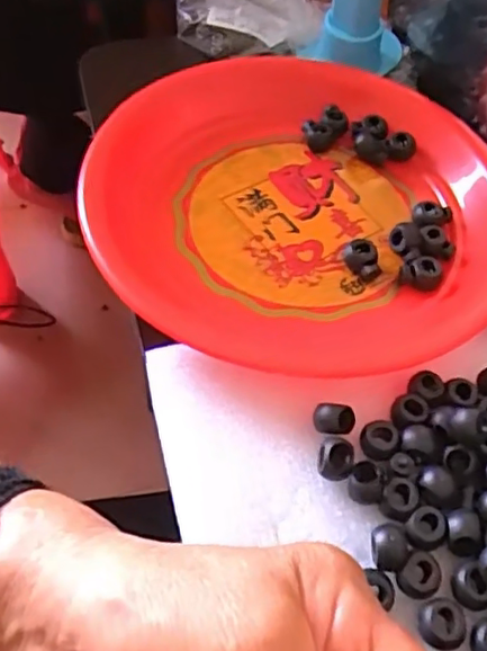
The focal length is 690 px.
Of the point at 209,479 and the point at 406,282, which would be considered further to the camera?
the point at 406,282

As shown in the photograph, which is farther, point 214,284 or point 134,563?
point 214,284

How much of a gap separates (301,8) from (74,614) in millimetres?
393

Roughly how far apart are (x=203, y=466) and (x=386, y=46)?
1.054 ft

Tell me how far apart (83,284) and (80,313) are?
52 millimetres

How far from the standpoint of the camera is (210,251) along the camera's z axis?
358 mm

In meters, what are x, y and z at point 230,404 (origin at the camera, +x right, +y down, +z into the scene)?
(-0.005, 0.035, 0.309)

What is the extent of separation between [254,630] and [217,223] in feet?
0.73

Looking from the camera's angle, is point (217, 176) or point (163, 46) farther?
point (163, 46)

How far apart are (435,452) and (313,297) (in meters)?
0.10

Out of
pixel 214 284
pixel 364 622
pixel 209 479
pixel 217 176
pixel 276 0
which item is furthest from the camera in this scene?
pixel 276 0

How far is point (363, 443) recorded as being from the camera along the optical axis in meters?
0.30

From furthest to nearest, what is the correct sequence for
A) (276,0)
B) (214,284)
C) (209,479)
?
(276,0) → (214,284) → (209,479)

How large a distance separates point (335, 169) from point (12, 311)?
822 mm

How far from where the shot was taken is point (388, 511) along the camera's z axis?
0.28 meters

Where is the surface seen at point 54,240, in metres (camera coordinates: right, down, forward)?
(-0.337, -0.156, 1.272)

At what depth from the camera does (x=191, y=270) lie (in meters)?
0.35

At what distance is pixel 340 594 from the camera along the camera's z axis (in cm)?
21.7

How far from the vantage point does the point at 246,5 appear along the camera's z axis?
454mm

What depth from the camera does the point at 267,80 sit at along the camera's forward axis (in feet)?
1.39

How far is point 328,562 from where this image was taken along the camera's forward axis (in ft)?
0.74

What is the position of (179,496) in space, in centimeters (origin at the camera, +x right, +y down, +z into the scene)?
(-2.6, 7.1, 29.5)

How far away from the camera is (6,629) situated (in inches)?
9.41
